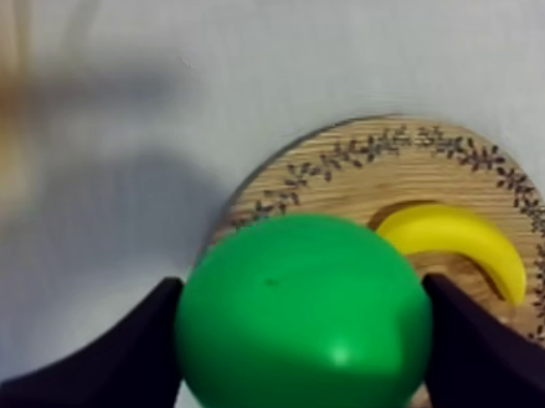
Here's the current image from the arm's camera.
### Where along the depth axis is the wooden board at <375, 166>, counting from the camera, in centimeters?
35.8 cm

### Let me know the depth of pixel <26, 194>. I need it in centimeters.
33.7 cm

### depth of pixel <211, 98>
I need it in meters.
0.347 m

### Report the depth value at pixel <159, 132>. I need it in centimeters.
34.5 cm

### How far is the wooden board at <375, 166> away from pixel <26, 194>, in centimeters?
27.0 cm

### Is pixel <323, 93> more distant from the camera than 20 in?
nope

